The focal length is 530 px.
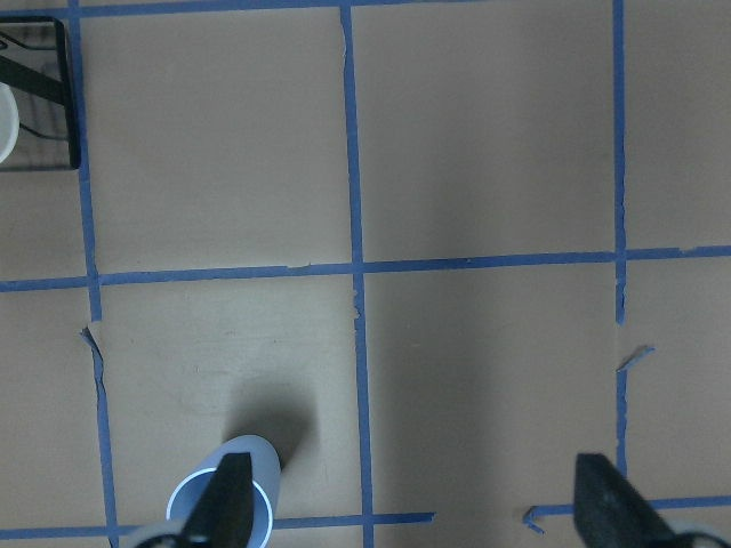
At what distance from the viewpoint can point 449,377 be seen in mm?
489

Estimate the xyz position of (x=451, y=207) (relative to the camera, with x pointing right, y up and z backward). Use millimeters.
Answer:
(75, 62, -479)

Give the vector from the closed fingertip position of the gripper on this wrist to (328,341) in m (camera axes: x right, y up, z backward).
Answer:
(-0.049, -0.003, -0.326)

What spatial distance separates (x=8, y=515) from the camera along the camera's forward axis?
1.622ft

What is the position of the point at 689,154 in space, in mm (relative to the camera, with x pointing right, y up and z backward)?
(290, 110, -477)

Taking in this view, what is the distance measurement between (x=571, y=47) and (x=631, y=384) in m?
0.311

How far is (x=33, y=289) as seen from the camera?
480 millimetres

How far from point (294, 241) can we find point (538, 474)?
1.030ft

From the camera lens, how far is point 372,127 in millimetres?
474

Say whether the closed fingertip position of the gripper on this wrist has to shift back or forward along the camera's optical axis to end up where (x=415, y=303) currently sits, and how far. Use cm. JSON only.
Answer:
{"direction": "forward", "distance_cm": 32.4}

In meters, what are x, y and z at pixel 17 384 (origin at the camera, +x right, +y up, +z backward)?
(-0.323, -0.100, -0.486)

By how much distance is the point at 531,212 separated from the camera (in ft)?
1.573

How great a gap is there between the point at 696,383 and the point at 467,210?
0.875 ft

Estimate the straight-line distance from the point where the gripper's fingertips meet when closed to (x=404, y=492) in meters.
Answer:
0.366

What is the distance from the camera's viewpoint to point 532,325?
48.6 cm

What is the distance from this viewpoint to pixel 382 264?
1.580ft

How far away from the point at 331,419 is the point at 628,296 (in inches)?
11.63

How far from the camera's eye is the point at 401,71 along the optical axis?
18.52 inches

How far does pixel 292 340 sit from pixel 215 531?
376 millimetres

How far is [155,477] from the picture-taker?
494 millimetres

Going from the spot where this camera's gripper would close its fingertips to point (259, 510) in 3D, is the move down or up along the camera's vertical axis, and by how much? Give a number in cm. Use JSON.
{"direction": "down", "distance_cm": 12.8}

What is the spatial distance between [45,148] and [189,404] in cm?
26.2
